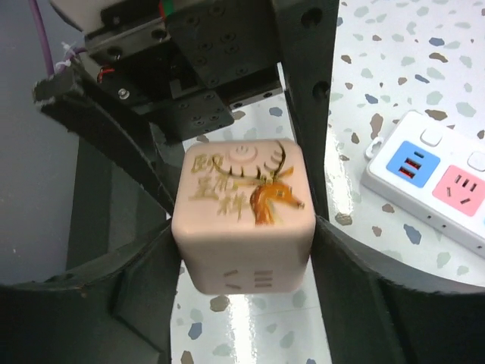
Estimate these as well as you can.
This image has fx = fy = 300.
Under 6 centimetres from my fingertips to the plug at pixel (242,220)?
Answer: Yes.
